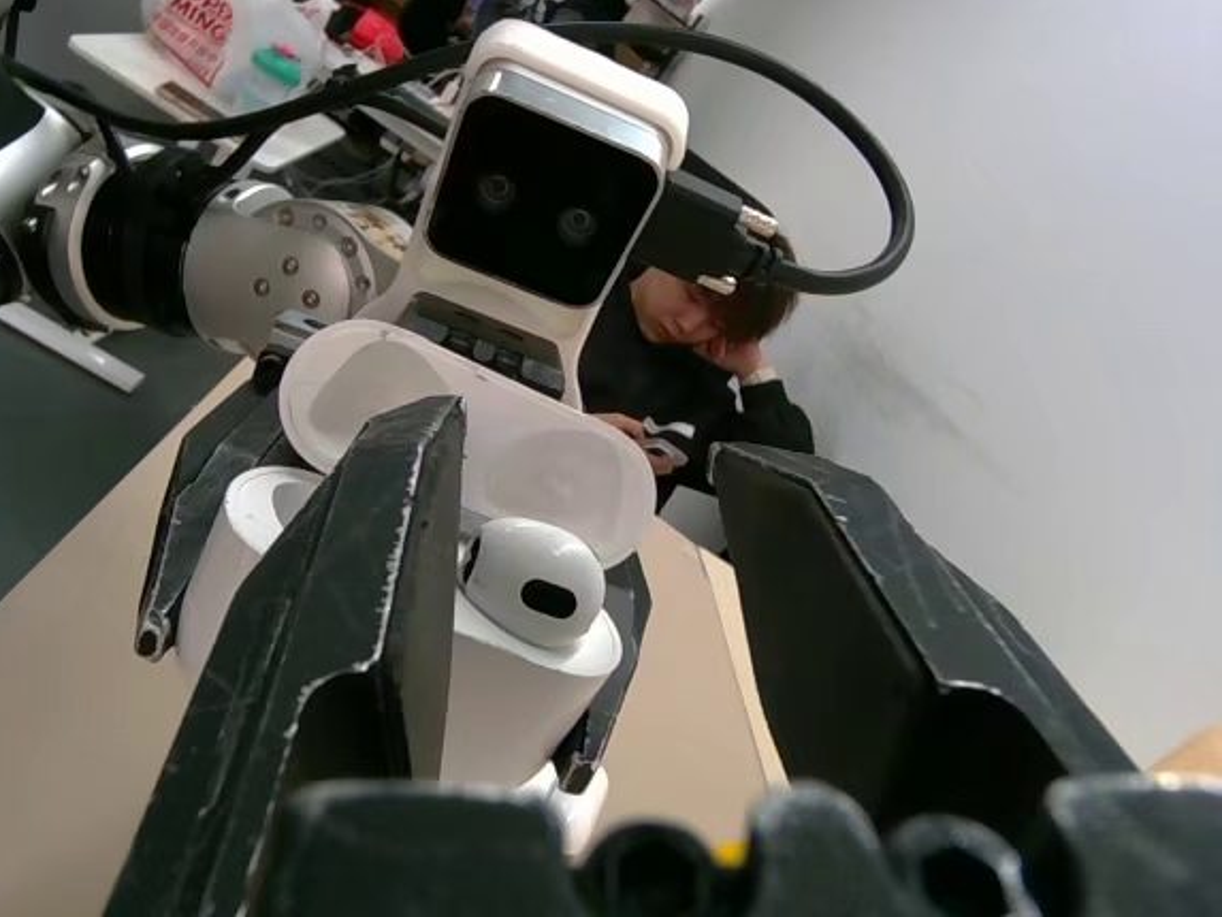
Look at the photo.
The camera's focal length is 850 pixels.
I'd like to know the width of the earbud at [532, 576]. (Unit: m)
Approximately 0.017 m
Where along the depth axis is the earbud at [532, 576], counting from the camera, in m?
Approximately 0.103 m
